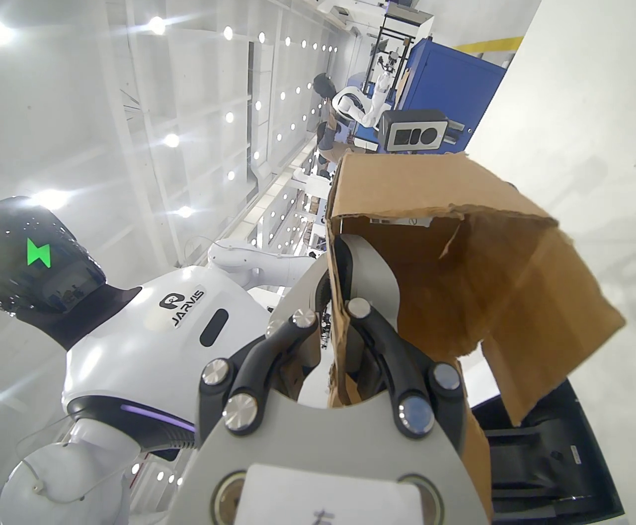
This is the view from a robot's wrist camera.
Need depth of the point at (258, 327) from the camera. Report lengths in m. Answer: 0.433 m from the camera.
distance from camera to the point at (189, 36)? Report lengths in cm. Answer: Its depth is about 347.1 cm.
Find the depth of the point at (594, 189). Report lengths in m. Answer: The camera is 0.277 m from the point at (594, 189).
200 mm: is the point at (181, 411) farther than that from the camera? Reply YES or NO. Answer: YES
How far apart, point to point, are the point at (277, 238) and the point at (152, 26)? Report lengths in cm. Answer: 437.2 cm or so.
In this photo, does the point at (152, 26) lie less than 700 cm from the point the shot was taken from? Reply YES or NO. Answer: YES
